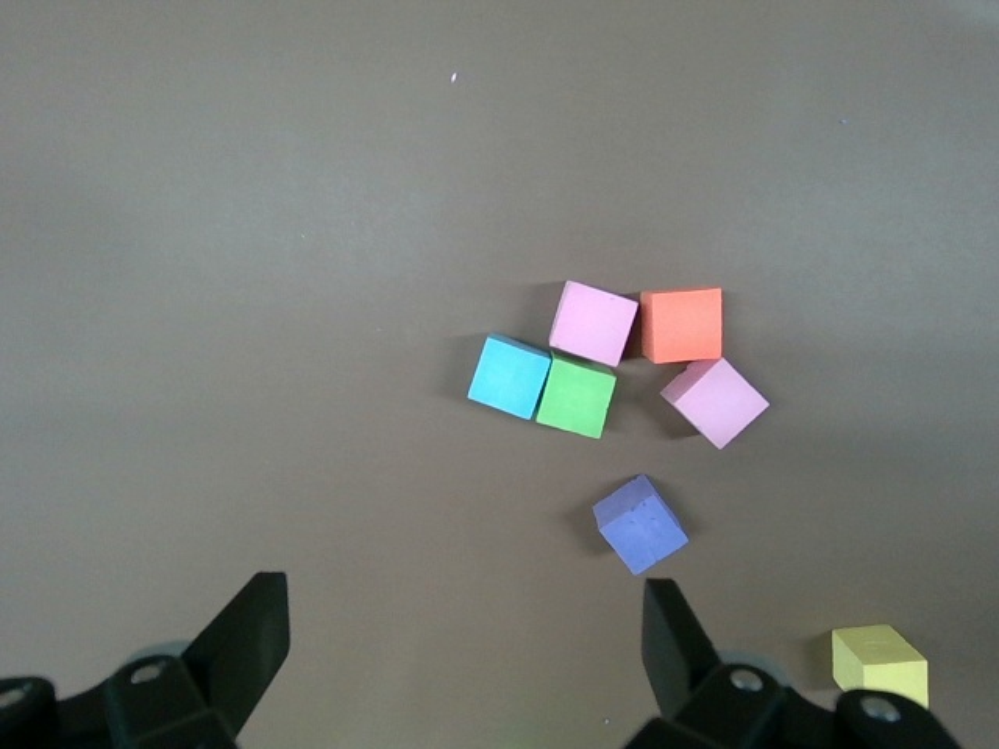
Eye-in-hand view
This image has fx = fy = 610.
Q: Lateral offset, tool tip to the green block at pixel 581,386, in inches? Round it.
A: From here, 3 in to the right.
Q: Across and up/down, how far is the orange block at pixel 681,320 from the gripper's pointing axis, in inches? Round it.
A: Move 6 in to the right and 3 in up.
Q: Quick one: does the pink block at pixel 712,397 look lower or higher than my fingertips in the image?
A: In the image, the pink block at pixel 712,397 appears higher than the fingertips.
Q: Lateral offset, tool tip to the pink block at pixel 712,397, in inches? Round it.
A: From here, 8 in to the right.
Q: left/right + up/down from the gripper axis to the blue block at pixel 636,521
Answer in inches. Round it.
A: The sideways and vertical offset from the gripper's axis to the blue block at pixel 636,521 is 5 in to the right and 4 in down.
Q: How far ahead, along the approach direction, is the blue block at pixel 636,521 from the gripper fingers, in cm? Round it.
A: Something like 39 cm.
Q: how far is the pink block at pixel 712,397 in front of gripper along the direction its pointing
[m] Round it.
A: 0.38 m in the pointing direction.
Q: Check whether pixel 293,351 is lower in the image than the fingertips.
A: No.
